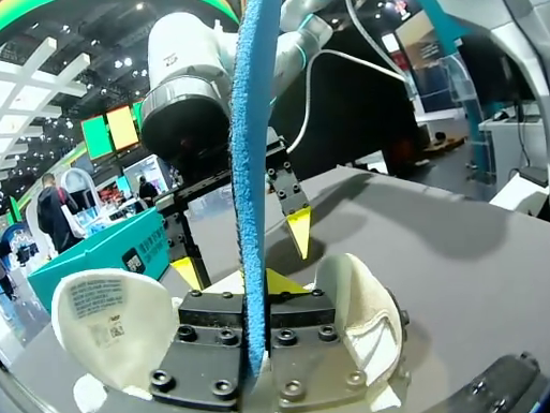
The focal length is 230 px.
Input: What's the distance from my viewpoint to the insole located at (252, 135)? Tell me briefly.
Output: That's 0.069 m.
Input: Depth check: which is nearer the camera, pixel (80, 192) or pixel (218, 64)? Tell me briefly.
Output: That would be pixel (218, 64).
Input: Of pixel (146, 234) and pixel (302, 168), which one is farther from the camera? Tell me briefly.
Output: Probably pixel (302, 168).
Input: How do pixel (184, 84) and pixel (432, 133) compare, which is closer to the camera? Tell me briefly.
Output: Pixel (184, 84), I think.
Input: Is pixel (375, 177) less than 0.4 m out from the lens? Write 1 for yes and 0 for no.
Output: 0
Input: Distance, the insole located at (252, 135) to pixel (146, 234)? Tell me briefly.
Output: About 0.499 m apart.
